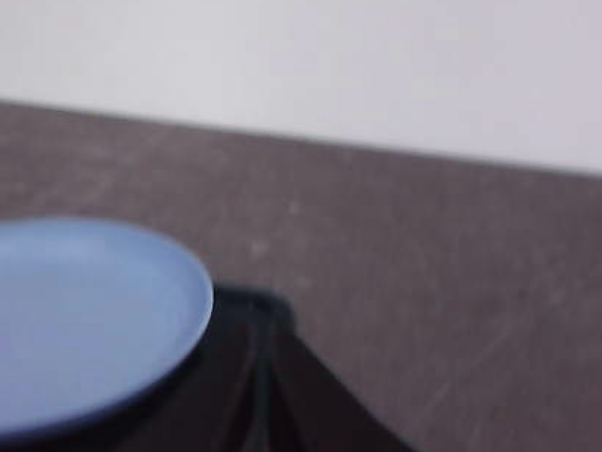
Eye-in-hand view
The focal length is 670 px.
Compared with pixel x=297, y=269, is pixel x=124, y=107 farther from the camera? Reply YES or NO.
YES
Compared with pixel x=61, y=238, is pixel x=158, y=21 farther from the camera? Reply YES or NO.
YES
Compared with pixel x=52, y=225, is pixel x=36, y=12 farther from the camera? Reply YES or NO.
YES
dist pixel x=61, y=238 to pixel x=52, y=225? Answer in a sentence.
They're about 1.1 cm apart.
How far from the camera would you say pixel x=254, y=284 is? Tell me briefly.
45.4 cm, roughly.
